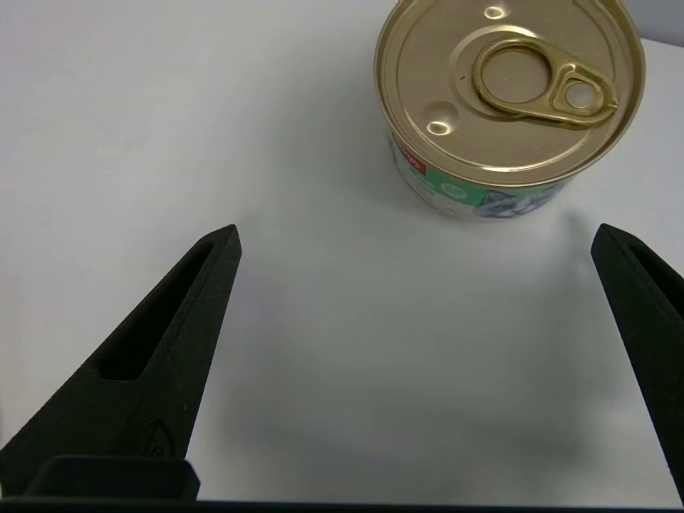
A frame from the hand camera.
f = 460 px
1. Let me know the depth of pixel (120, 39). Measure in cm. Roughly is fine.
I'd say 19 cm.
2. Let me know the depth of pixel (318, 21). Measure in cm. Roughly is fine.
I'd say 18 cm.
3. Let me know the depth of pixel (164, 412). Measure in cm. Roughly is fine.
I'd say 8 cm.
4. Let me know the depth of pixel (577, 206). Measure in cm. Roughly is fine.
I'd say 15 cm.
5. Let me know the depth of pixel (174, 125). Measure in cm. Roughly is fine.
I'd say 18 cm.
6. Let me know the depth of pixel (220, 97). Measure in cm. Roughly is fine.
I'd say 18 cm.
